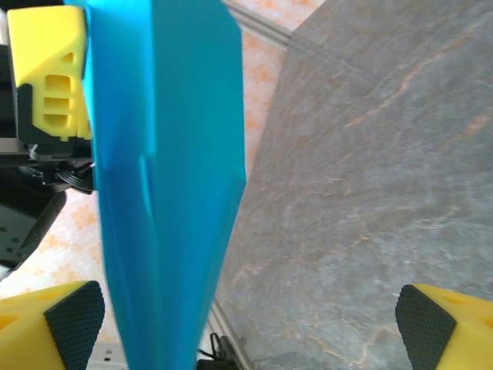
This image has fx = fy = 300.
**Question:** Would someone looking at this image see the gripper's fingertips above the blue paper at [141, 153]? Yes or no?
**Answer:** No.

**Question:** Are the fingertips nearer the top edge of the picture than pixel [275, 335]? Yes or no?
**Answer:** Yes.

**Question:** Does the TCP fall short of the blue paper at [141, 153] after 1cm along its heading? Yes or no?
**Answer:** yes

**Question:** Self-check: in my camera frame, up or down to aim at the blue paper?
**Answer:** Shift up, then it points at the blue paper.

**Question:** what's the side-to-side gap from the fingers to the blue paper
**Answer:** Roughly 3.7cm to the left.

